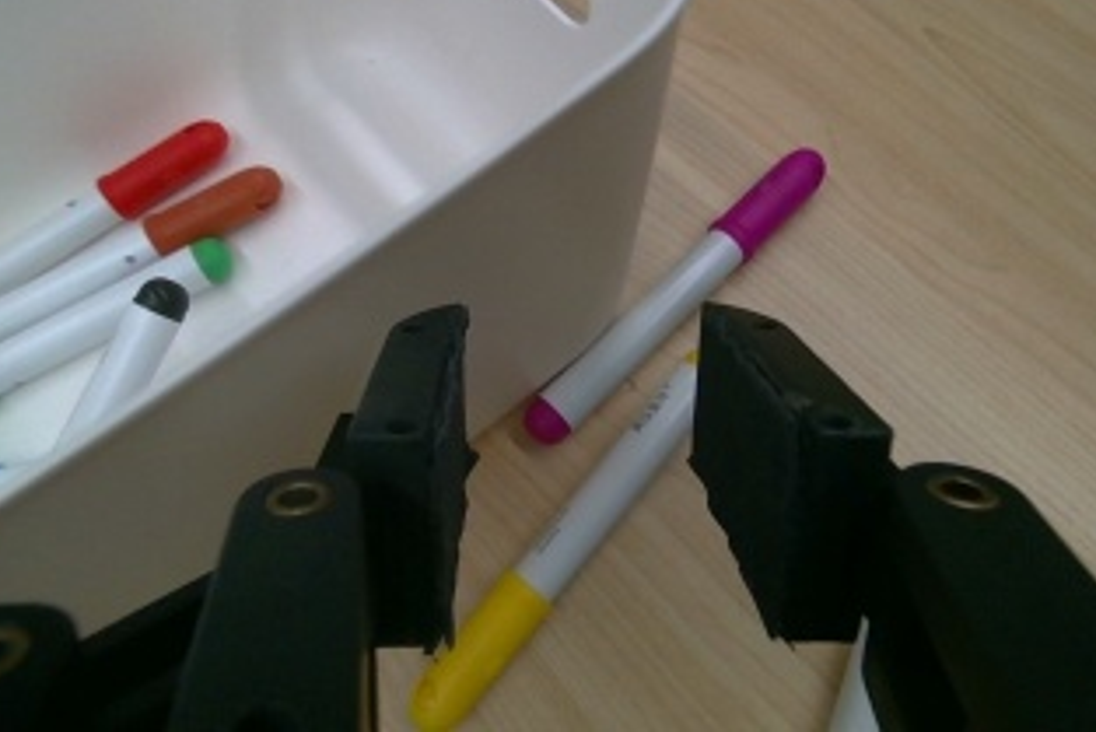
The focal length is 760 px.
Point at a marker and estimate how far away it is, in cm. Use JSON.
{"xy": [583, 387], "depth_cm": 23.0}
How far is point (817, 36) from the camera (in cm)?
29.1
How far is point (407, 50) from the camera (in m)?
0.271
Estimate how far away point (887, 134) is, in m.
0.272
